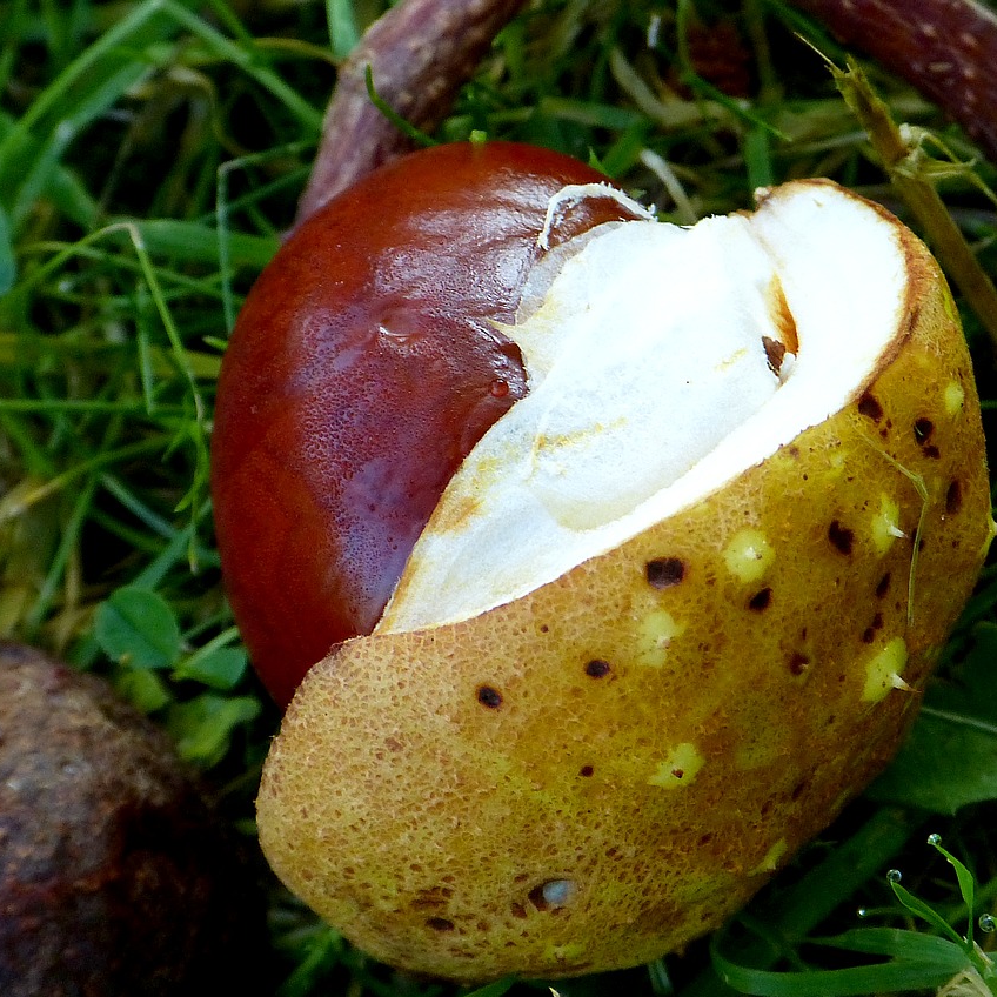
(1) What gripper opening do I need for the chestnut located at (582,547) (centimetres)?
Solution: 4.7 centimetres.
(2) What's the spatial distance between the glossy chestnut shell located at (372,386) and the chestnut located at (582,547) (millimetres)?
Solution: 16 millimetres.
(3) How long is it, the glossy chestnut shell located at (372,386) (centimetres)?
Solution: 3.3 centimetres.
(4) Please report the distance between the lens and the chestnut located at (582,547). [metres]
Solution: 0.103 metres.
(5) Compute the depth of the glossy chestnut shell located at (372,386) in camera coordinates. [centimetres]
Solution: 10.9 centimetres.
